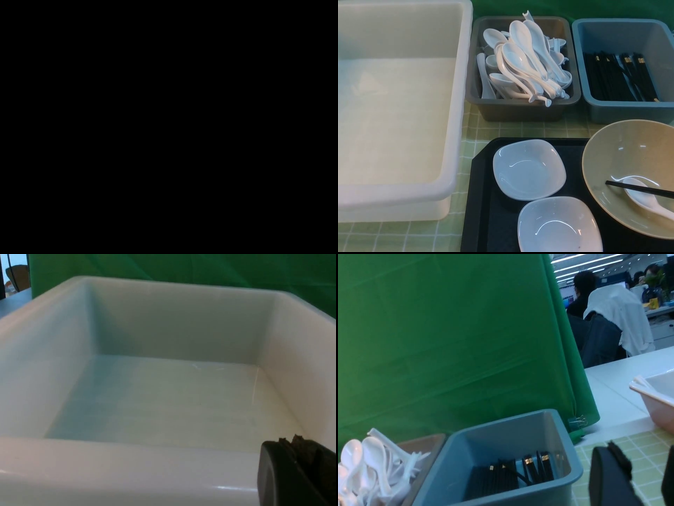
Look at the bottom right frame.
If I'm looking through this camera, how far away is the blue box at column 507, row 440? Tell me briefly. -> Looks like 67.6 cm.
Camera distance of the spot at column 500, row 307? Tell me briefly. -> 64.9 cm, roughly.
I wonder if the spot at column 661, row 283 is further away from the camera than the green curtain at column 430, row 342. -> yes
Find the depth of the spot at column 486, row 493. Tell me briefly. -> The depth is 56.4 cm.
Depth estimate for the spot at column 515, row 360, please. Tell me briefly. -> Roughly 67.7 cm from the viewpoint.
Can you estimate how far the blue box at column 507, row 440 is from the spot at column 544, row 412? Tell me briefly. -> My estimate is 10.0 cm.
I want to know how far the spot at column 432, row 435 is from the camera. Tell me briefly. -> It's 69.4 cm away.
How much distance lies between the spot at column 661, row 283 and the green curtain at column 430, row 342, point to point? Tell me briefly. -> It comes to 305.8 cm.
